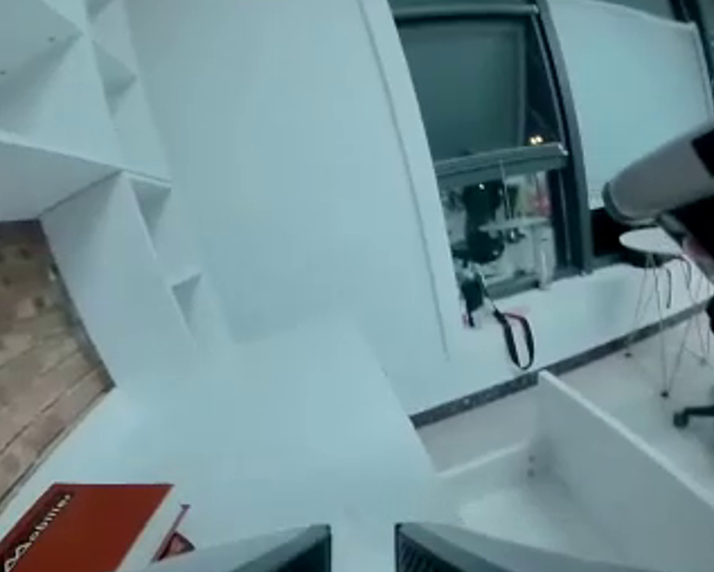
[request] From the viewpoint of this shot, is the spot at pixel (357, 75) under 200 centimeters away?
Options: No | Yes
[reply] Yes
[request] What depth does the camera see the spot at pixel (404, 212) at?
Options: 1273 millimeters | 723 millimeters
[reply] 1273 millimeters
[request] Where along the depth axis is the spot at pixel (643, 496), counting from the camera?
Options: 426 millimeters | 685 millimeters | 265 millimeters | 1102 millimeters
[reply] 265 millimeters
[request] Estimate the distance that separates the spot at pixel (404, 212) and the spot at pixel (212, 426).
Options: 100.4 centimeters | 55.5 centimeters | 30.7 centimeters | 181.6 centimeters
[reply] 100.4 centimeters
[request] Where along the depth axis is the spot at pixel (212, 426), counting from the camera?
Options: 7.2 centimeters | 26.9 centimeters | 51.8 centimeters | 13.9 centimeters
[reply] 51.8 centimeters
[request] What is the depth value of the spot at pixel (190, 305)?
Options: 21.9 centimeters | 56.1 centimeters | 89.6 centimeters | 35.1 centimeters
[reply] 89.6 centimeters
